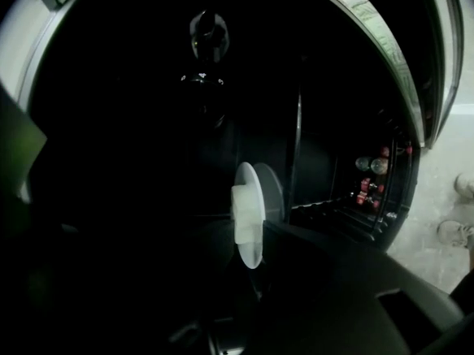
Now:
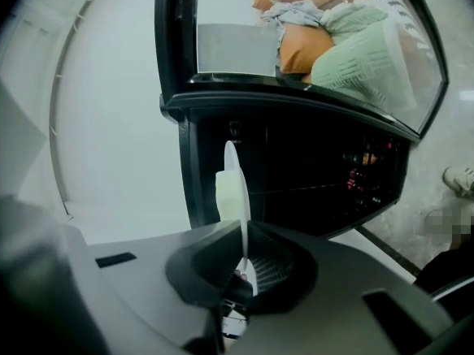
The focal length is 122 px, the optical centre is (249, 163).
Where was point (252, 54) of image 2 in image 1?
out of view
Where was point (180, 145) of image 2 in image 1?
out of view
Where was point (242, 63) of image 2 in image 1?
out of view
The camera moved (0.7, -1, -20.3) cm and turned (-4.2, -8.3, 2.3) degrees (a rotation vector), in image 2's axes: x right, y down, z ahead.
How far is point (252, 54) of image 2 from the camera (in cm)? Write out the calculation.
Match in image 1: out of view, so can't triangulate
Depth by eye ≈ 14.3 cm
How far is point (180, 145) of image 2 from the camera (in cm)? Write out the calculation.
Match in image 1: out of view, so can't triangulate
Depth by eye ≈ 20.3 cm
